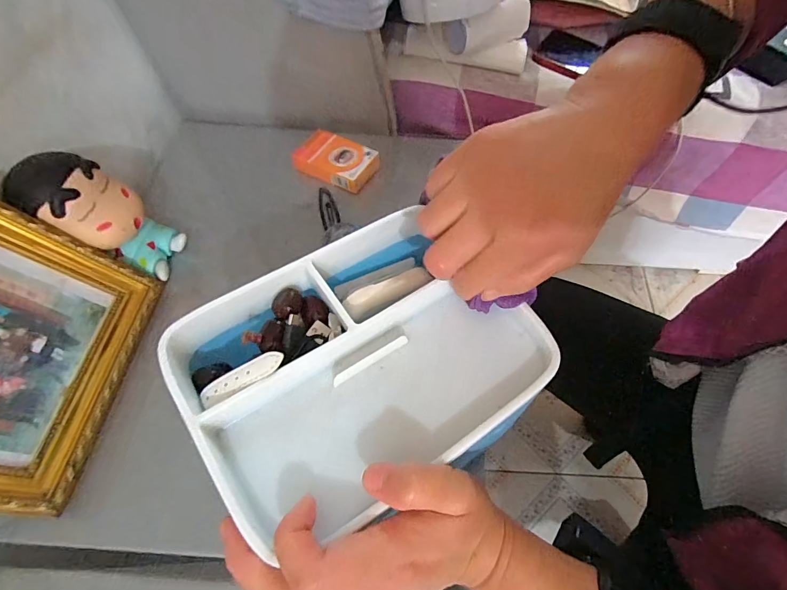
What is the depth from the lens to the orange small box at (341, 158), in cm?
47.3
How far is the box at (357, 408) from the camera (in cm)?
24.7
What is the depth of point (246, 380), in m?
0.22
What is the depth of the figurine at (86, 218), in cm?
35.4
